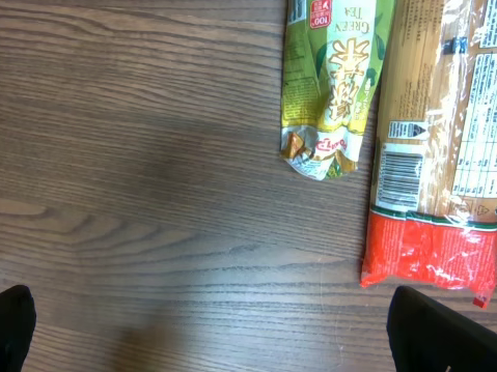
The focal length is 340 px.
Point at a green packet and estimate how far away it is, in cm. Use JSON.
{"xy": [339, 28], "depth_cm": 18.6}
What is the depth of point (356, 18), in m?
0.183
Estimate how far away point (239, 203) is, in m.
0.271
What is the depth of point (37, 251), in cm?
31.0
